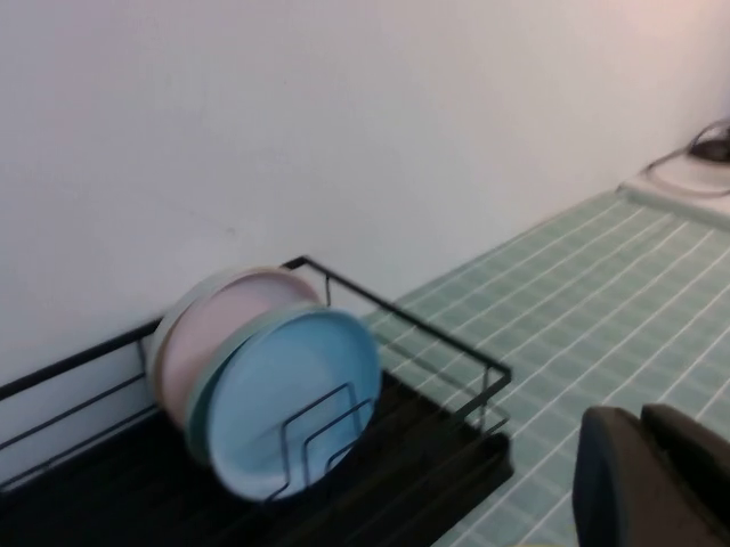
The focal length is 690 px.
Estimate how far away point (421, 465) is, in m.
0.651
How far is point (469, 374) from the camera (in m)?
0.788
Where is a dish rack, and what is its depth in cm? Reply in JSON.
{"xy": [128, 487], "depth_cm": 63.8}
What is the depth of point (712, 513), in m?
0.083
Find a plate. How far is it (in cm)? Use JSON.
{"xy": [317, 352], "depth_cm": 61.1}
